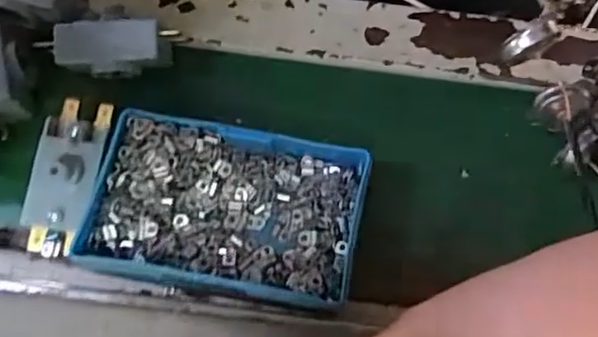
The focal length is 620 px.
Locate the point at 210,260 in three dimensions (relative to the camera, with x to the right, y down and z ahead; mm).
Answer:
(-37, 39, 281)

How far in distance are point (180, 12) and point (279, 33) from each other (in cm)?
5.3

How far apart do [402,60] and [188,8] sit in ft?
0.38

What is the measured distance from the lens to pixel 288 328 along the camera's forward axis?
26.0 centimetres

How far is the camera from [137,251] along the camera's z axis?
279mm

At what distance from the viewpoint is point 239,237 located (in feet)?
0.94

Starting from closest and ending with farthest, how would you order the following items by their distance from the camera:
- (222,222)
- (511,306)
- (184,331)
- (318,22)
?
(511,306) → (184,331) → (222,222) → (318,22)

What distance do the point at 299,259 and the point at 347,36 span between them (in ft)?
0.38

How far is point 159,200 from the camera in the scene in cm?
28.8

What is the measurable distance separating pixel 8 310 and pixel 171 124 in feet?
0.31

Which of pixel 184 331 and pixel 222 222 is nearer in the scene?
pixel 184 331

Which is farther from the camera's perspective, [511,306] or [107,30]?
[107,30]

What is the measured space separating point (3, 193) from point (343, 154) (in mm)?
160

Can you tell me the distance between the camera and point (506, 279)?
0.15 m

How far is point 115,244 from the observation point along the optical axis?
279mm

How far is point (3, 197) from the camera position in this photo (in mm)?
311

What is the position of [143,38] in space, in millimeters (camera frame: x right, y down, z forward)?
(-72, -61, 295)

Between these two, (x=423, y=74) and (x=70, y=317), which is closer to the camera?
(x=70, y=317)

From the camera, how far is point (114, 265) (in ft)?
0.90

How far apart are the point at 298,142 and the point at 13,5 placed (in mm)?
153

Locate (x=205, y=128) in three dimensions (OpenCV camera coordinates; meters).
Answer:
(-0.041, -0.019, 0.287)

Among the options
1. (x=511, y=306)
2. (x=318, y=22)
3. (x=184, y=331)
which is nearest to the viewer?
(x=511, y=306)

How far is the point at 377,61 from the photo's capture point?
0.31 m
